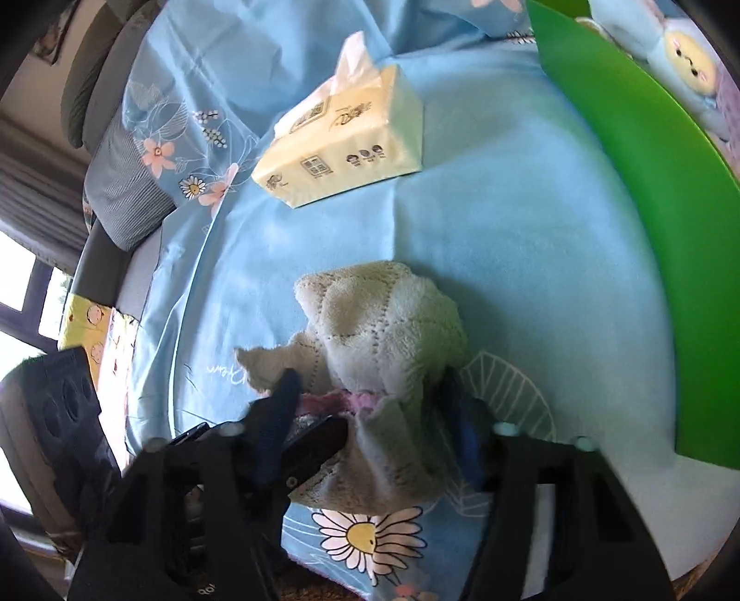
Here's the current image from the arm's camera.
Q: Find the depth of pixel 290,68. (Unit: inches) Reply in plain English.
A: Somewhere near 10.4 inches.
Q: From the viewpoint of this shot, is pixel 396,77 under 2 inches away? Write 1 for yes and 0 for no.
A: 0
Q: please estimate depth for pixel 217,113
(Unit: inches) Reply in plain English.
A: Pixel 217,113 sits about 13.4 inches away.
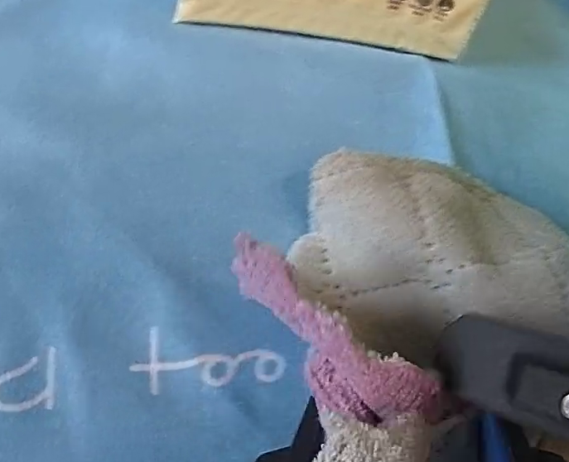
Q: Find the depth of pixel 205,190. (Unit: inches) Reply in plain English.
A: Somewhere near 6.2 inches.
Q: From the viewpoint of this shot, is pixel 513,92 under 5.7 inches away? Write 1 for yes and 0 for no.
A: 0
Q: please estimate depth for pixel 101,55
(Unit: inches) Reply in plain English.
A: Pixel 101,55 sits about 7.3 inches away.
